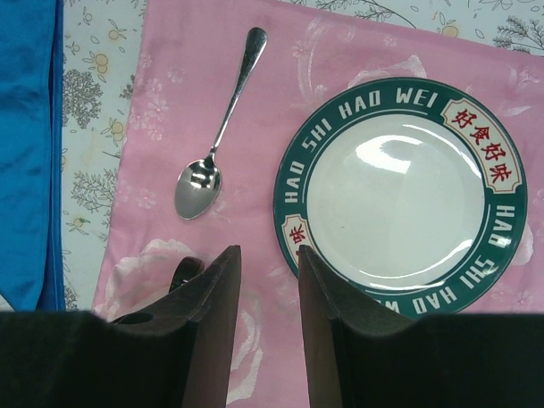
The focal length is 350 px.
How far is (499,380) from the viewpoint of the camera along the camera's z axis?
0.099 ft

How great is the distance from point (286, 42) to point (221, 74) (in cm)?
6.1

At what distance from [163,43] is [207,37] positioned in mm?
37

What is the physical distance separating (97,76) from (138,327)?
302mm

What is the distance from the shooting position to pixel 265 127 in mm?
299

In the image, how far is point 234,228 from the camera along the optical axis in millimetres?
305

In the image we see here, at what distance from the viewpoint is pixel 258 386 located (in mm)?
311

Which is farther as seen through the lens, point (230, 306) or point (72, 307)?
point (72, 307)

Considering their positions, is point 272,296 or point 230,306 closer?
point 230,306

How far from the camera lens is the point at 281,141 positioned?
29.8 centimetres

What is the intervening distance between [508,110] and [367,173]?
12.5cm

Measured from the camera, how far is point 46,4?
0.988ft

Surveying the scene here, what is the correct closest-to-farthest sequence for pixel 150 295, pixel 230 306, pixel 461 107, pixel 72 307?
1. pixel 230 306
2. pixel 461 107
3. pixel 150 295
4. pixel 72 307

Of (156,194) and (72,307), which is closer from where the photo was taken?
(156,194)

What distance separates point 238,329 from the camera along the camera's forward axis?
0.313 meters

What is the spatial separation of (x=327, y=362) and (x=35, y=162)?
338 mm

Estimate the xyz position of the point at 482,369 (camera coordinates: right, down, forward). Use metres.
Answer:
(0.019, 0.015, 0.031)

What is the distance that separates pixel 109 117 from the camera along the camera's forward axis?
0.309 metres

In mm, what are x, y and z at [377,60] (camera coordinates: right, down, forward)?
(86, -117, 287)

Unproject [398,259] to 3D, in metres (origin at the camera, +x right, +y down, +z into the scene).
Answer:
(0.108, 0.047, 0.298)

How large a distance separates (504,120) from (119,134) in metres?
0.327

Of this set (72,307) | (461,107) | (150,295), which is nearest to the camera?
(461,107)

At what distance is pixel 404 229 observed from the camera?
296 millimetres
